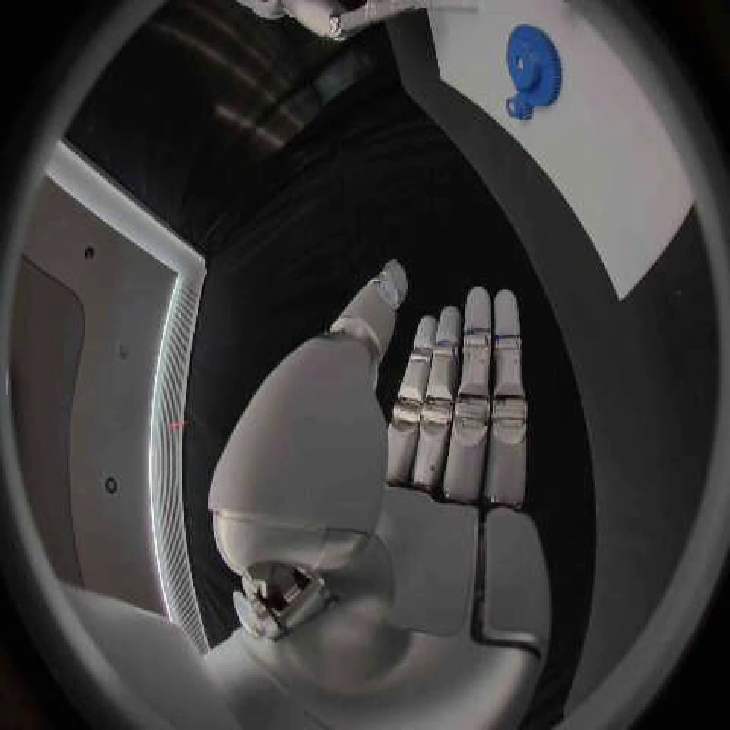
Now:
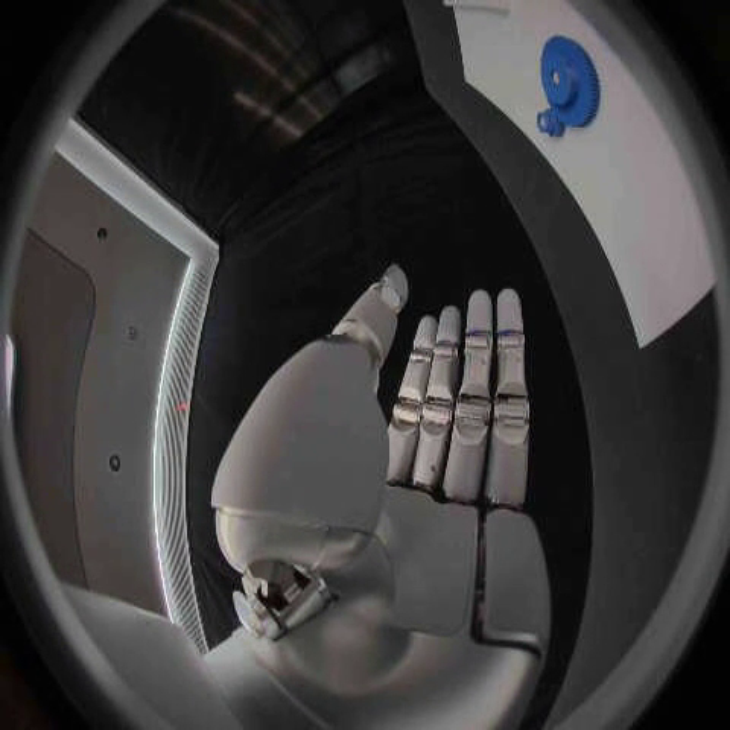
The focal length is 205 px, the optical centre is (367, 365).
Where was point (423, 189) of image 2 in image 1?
[406, 189]
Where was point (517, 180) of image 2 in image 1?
[495, 168]
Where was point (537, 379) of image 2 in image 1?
[528, 364]
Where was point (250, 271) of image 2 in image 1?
[238, 282]
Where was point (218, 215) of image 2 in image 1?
[204, 229]
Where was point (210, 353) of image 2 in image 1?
[202, 368]
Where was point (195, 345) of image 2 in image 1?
[186, 361]
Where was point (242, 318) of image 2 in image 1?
[232, 330]
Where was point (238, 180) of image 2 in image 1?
[222, 192]
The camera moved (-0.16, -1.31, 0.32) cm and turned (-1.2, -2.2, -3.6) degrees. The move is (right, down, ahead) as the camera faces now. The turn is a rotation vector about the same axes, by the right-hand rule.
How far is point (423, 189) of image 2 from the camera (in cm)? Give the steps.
Same point in image 1: (406, 189)
Lens distortion: too large to triangulate
Depth by eye ≈ 72.2 cm
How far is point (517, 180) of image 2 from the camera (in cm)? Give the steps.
Same point in image 1: (495, 168)
Lens distortion: too large to triangulate
Depth by eye ≈ 18.2 cm
